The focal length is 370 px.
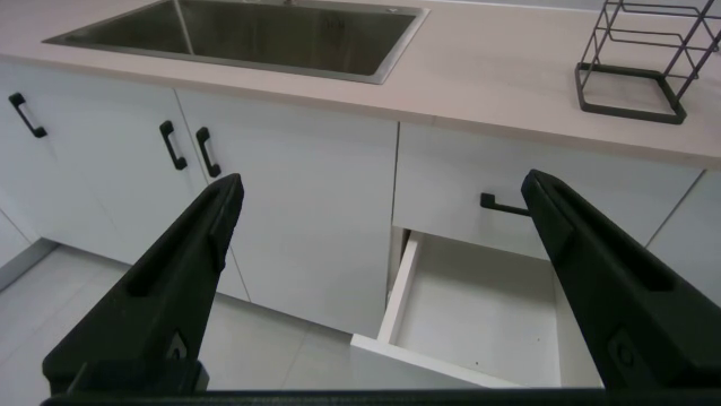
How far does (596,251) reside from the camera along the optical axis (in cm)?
9.3

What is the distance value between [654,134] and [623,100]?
0.264 feet

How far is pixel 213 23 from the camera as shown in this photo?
0.941m

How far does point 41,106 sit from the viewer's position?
0.722 m

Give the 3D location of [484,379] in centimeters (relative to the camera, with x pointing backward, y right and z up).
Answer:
(-45.5, 15.3, -21.9)

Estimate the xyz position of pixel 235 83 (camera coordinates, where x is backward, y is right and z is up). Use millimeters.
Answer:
(-546, -185, 177)

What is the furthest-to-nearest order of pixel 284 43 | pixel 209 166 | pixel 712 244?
pixel 284 43, pixel 209 166, pixel 712 244

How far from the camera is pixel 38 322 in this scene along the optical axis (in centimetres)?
101.6

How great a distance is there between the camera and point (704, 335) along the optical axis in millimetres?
69

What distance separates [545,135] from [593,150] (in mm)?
60

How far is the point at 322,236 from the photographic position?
713 millimetres

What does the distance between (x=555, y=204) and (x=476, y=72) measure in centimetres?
52.5

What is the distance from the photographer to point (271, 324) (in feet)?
3.305

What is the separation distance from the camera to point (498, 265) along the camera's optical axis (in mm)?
784

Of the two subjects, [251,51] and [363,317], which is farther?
[251,51]

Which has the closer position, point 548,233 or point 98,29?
point 548,233

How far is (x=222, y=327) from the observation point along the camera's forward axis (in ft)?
3.288

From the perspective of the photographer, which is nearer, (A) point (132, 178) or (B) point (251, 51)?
(A) point (132, 178)

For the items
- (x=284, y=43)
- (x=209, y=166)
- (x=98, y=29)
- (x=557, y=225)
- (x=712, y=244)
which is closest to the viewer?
(x=557, y=225)

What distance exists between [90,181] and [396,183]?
2.347 ft

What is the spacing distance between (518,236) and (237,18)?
0.822 m

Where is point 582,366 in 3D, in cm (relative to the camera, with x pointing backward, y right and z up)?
(-55.6, 33.7, -24.9)

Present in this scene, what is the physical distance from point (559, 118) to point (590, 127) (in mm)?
36
